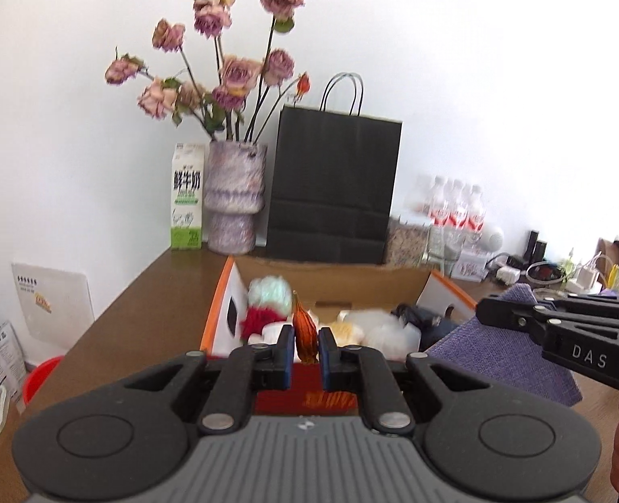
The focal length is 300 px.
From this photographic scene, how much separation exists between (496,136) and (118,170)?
40.75 inches

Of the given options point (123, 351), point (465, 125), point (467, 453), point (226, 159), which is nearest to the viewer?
point (467, 453)

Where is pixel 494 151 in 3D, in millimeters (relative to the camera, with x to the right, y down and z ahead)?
(520, -286, 700)

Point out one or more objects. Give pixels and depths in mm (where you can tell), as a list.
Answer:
- cardboard box (341,278): 457 mm
- orange cloth (304,332)

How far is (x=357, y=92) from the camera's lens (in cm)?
64.4

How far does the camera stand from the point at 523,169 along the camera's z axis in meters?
0.719

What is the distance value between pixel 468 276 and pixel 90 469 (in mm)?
756

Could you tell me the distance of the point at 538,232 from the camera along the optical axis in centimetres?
77.5

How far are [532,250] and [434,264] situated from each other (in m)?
0.456

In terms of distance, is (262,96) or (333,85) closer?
(262,96)

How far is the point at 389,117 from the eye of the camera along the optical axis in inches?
26.28

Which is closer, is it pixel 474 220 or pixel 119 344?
pixel 119 344

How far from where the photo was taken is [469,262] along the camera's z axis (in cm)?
65.0

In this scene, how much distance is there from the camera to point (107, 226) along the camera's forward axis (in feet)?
2.309

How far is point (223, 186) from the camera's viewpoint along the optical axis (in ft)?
1.902

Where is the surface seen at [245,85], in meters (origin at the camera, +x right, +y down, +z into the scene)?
(-0.110, -0.289, 0.458)

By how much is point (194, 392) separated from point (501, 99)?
948 millimetres

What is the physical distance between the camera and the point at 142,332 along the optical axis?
0.332 meters
